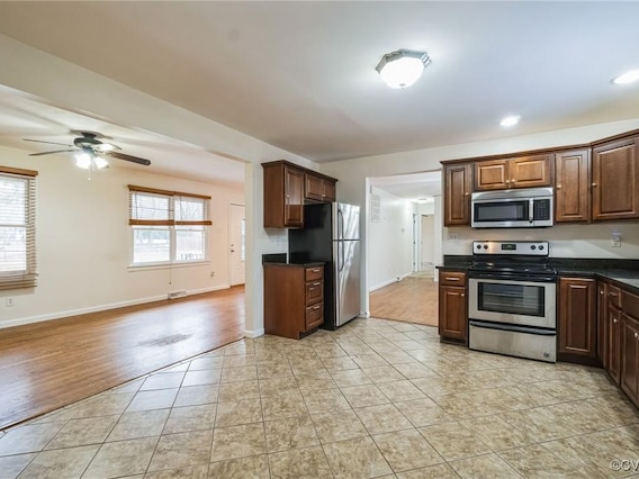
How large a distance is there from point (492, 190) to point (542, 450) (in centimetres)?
273

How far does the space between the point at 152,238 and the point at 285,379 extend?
487cm

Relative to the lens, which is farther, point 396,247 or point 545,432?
point 396,247

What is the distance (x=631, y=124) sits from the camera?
3304mm

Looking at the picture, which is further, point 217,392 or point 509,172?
point 509,172

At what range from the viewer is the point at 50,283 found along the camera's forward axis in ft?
15.9

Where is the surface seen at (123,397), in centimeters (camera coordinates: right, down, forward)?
(-159, 128, 249)

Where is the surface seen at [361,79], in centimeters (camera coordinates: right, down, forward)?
(34, -129, 246)

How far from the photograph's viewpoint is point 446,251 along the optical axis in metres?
4.26

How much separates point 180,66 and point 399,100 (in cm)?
187

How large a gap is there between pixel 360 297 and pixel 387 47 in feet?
11.9

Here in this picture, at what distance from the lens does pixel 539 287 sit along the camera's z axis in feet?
10.1

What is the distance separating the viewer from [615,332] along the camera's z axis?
8.24 ft

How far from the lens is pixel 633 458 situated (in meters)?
1.76

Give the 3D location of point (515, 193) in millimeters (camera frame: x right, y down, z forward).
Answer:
(2296, -532, 3570)

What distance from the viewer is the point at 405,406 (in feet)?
7.60

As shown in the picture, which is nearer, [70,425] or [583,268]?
[70,425]

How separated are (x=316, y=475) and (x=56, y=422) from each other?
1.89 meters

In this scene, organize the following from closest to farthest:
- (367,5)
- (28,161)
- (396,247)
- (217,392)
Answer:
(367,5), (217,392), (28,161), (396,247)

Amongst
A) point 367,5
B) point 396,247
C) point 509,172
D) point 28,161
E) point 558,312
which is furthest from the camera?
point 396,247

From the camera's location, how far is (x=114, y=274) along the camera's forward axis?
18.5ft

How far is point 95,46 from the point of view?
205 cm

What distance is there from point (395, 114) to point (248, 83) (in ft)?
4.94
